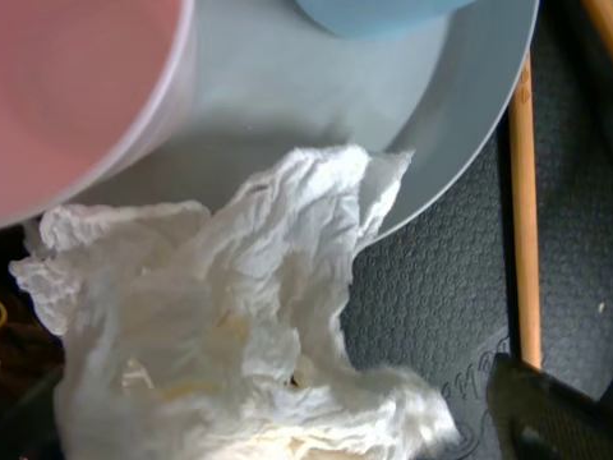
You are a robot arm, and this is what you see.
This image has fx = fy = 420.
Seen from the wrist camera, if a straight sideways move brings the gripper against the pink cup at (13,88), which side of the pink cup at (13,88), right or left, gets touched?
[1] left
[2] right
2
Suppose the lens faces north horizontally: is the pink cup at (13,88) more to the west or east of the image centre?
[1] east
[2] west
2
